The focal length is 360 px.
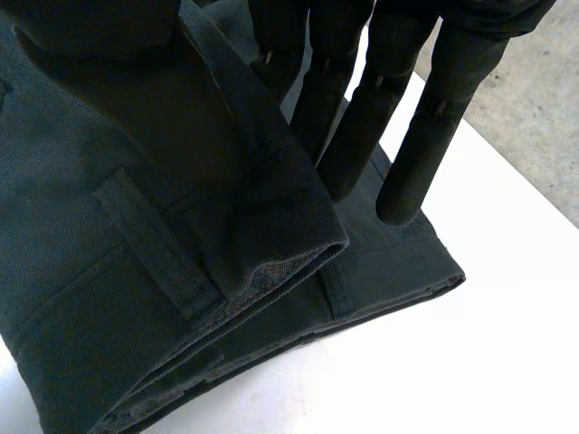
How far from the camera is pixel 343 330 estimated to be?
219 mm

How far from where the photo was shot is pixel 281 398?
0.18 m

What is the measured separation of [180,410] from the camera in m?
0.16

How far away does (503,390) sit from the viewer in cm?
25.9

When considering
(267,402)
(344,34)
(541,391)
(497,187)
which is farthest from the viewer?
(497,187)

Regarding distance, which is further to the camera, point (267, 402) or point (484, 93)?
point (484, 93)

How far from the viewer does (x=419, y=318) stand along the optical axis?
0.26 m

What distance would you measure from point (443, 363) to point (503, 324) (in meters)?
0.10

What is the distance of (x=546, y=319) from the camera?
0.34m

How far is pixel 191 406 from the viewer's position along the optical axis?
15.9cm

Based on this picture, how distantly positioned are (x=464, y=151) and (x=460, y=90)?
458 millimetres

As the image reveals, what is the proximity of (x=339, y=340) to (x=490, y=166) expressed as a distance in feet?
1.46

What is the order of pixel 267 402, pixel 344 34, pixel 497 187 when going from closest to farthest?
pixel 344 34 → pixel 267 402 → pixel 497 187

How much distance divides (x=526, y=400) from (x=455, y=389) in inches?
2.99

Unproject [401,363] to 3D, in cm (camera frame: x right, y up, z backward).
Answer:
(7.3, -9.6, -22.6)

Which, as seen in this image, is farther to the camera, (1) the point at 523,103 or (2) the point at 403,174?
(1) the point at 523,103

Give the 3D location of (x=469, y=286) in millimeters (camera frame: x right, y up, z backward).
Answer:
(161, -63, -311)

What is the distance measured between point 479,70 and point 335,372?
16.6 centimetres

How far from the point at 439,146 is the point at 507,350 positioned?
247mm

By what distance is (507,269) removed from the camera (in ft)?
1.19

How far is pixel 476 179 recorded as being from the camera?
1.557 ft

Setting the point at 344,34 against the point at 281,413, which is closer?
the point at 344,34

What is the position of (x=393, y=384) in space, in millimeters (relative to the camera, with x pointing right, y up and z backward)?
(65, -104, -215)
